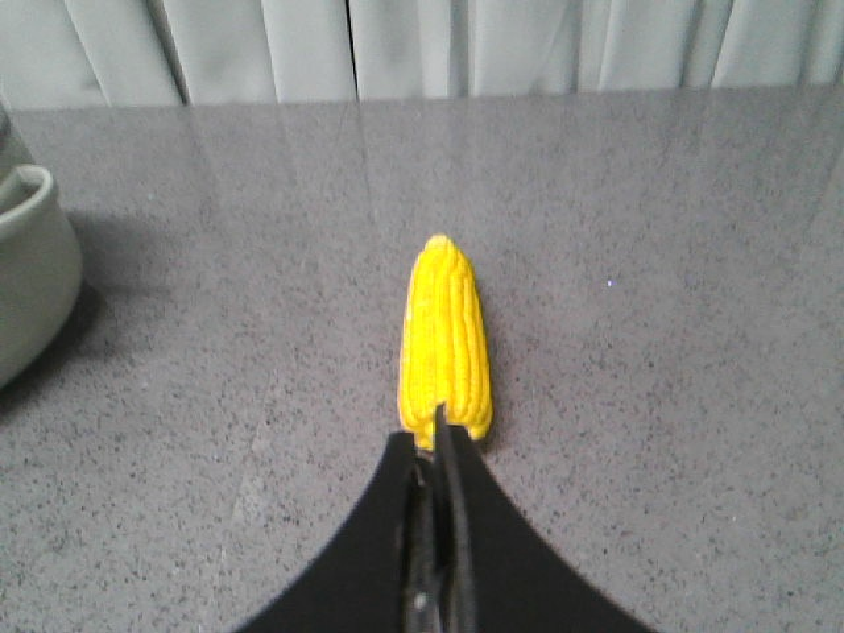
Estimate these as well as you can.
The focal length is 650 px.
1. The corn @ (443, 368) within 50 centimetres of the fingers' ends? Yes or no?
Yes.
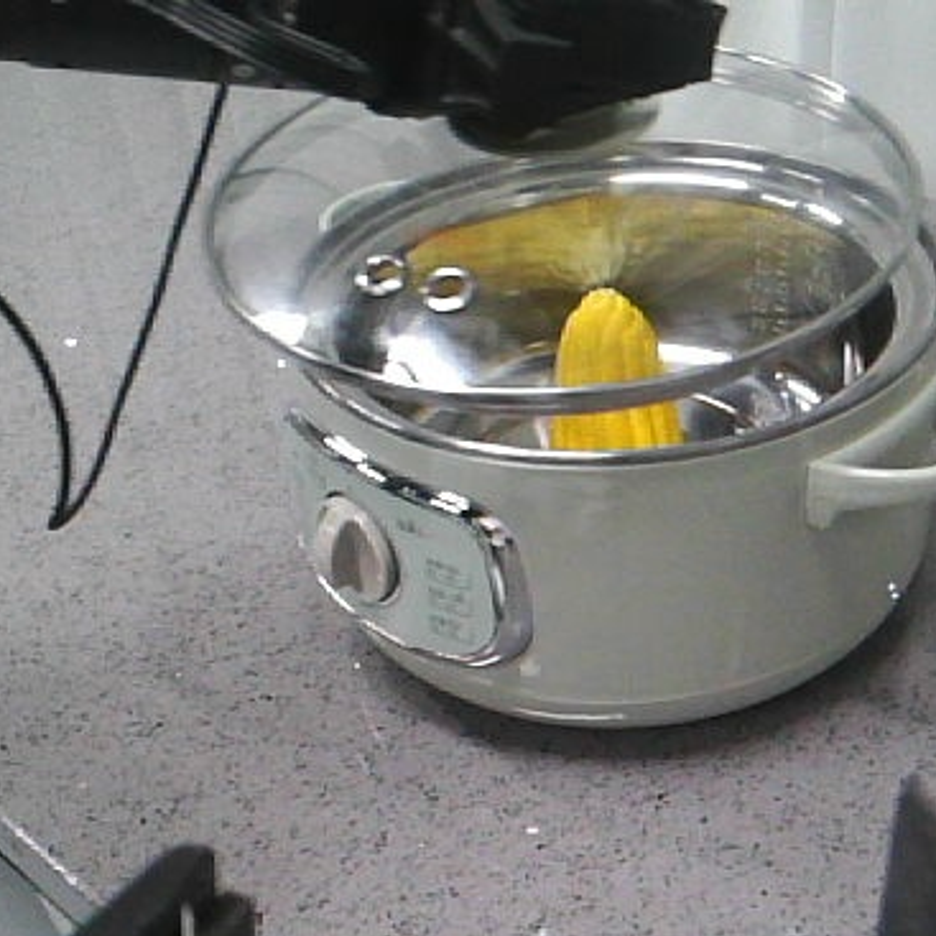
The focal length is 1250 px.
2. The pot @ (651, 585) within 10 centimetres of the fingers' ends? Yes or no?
No.
